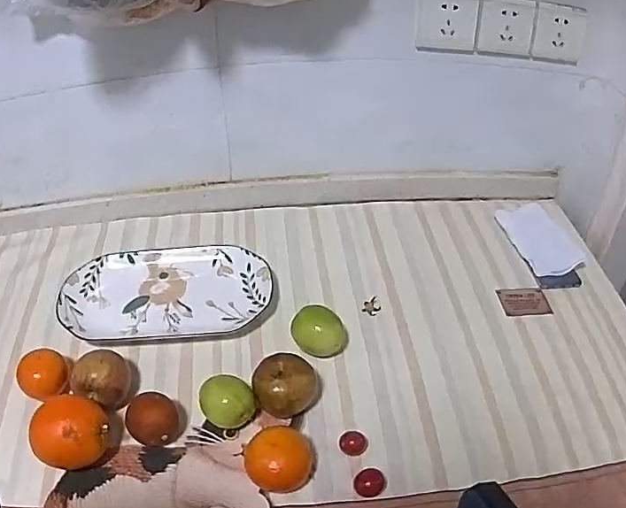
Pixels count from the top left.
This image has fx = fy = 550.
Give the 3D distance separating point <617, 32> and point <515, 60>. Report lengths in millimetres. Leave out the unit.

192

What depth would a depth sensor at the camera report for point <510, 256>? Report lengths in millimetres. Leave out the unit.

775

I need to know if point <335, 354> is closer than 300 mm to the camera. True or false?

False

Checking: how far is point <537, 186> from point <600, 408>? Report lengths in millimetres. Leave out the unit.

425

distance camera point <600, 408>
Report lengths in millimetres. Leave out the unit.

578

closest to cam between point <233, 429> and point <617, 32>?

point <233, 429>

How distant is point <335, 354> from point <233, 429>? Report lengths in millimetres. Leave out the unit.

152

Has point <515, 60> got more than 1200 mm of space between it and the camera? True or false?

False

